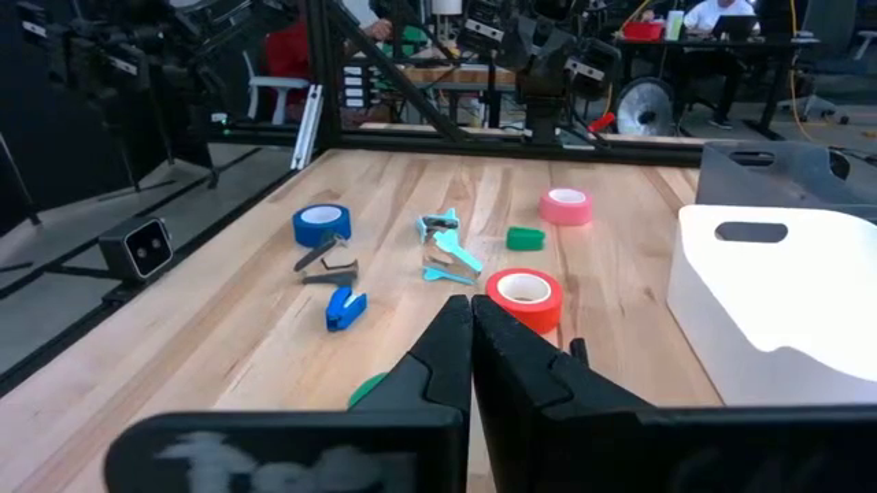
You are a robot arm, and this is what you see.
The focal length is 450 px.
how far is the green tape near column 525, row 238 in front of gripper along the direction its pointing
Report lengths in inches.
about 13.3 in
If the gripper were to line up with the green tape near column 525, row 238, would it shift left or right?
right
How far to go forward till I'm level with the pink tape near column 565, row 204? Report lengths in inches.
about 15.7 in
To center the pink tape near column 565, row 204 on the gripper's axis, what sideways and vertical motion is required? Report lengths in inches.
right by 5.4 in, down by 3.1 in
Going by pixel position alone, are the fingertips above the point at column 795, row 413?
yes
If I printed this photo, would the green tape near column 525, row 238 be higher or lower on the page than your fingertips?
higher
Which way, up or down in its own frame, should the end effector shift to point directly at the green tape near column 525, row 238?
down
